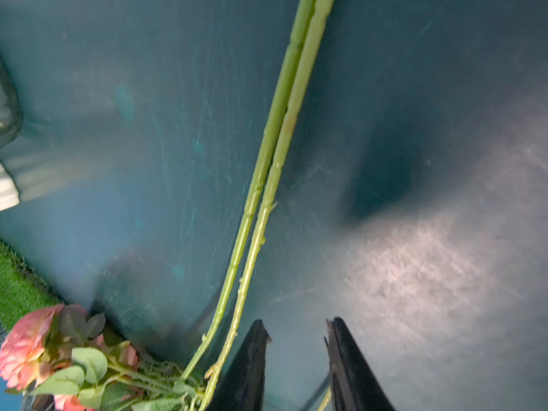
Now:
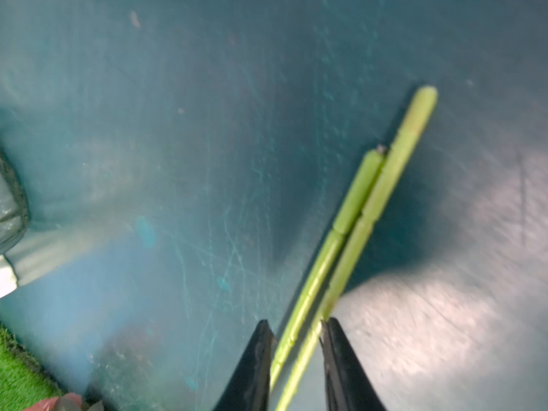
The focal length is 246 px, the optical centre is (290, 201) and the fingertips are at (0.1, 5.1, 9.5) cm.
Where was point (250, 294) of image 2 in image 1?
[222, 153]
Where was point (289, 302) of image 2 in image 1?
[256, 152]
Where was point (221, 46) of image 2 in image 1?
out of view
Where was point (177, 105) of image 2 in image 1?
out of view
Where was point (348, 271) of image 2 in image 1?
[303, 85]
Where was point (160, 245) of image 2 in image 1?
[139, 116]
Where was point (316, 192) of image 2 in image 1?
[275, 8]
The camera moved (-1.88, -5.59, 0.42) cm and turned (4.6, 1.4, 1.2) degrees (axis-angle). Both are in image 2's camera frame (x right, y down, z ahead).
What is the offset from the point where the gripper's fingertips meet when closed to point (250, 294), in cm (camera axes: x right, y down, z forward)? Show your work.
Same point in image 1: (222, 153)
Lens distortion: small, but non-square pixels can throw off triangulation
Depth by eye ≈ 12.3 cm
Right of the camera ≈ -2.0 cm
Down from the camera ≈ 4.3 cm
Offset = (right, down, depth) - fingertips = (-2.0, 4.3, 12.3) - (0.1, 5.1, 9.5) = (-2.1, -0.8, 2.8) cm
Between the fingers? no
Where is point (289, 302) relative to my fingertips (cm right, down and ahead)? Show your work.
Same point in image 1: (256, 152)
Lens distortion: small
With the camera's turn undone = (256, 152) rotated by (-4.6, -1.4, -1.2) degrees = (250, 173)
Disparity in y = 173 - 302 = -129 px
Pixels from centre = 173 - 201 = -28 px
Depth = (focal length × move down - pixels from centre × move ahead) / disparity = (246 × (-5.59) - (-28) × 0.42) / (-129) = (-1375.14 - (-11.76)) / (-129) = -1363.38 / (-129) = 10.6 cm
Right of the camera ≈ -0.1 cm
Down from the camera ≈ 4.1 cm
Offset = (right, down, depth) - fingertips = (-0.1, 4.1, 10.6) - (0.1, 5.1, 9.5) = (-0.2, -1.0, 1.1) cm
Between the fingers? maybe
